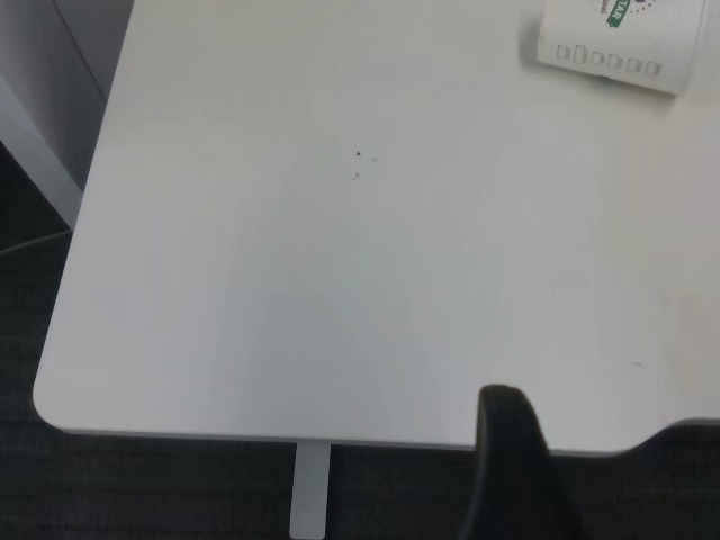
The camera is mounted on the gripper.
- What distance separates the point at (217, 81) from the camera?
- The camera is 0.604 m from the point at (217, 81).
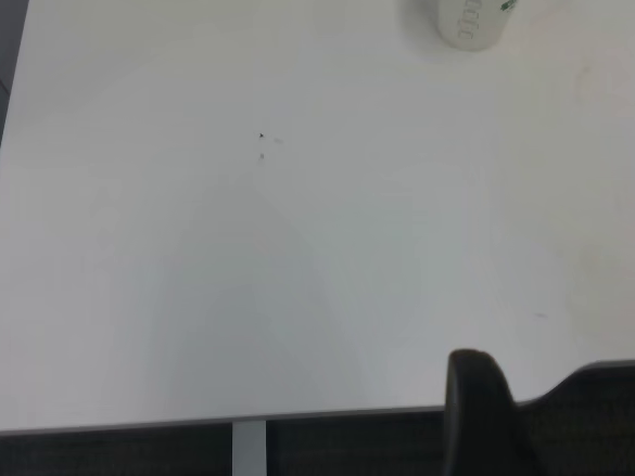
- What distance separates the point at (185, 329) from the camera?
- The camera is 0.488 m from the point at (185, 329).
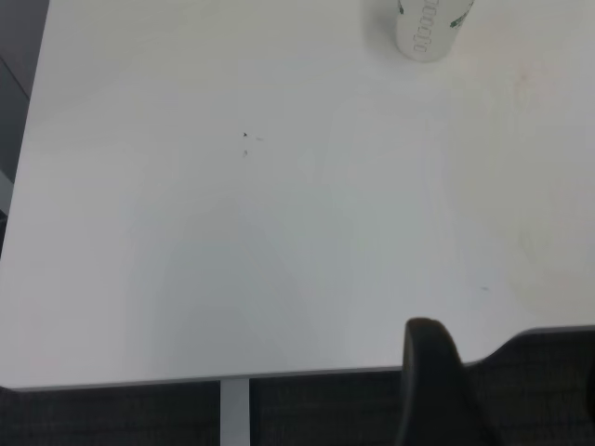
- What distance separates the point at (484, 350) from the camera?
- The camera is 0.467 m from the point at (484, 350).
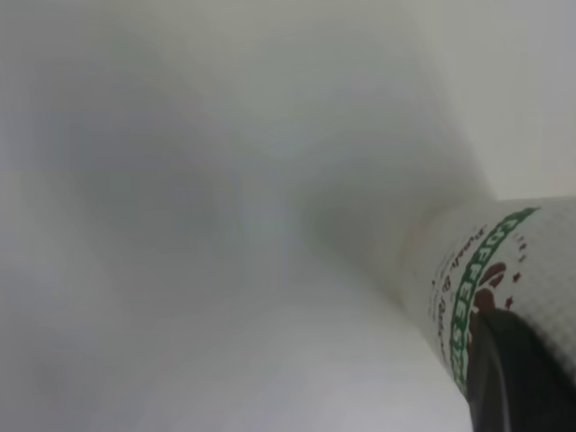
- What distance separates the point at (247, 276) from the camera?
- The camera is 0.224 m from the point at (247, 276).
